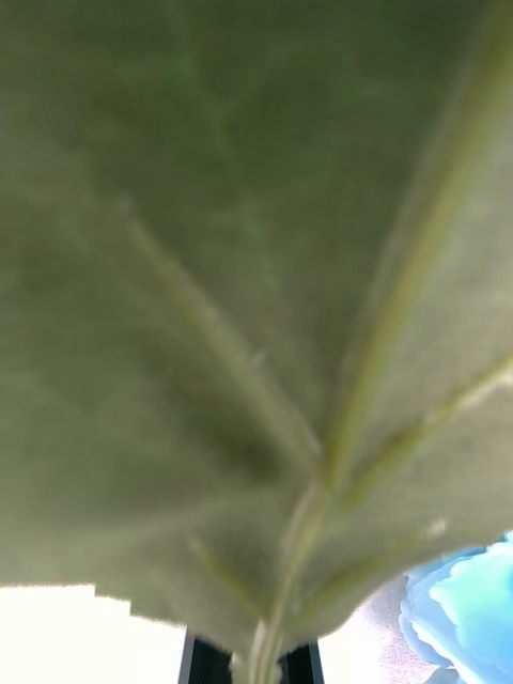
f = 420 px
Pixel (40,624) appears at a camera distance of 11.7 cm.
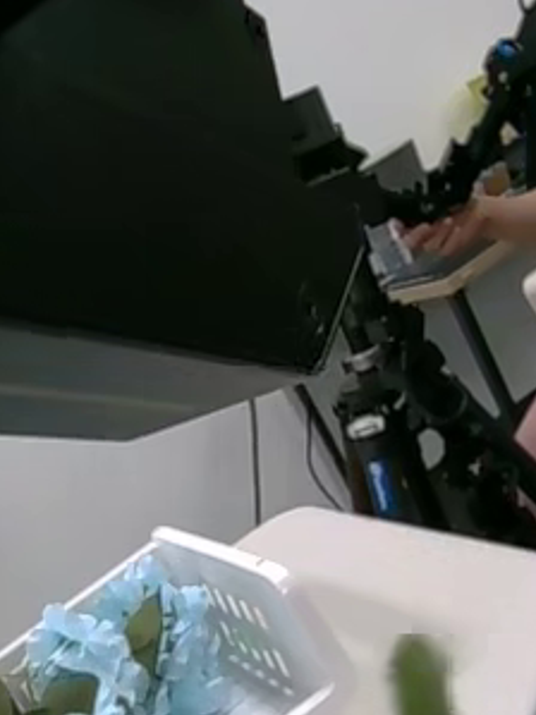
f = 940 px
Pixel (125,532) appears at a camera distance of 243.9 cm.
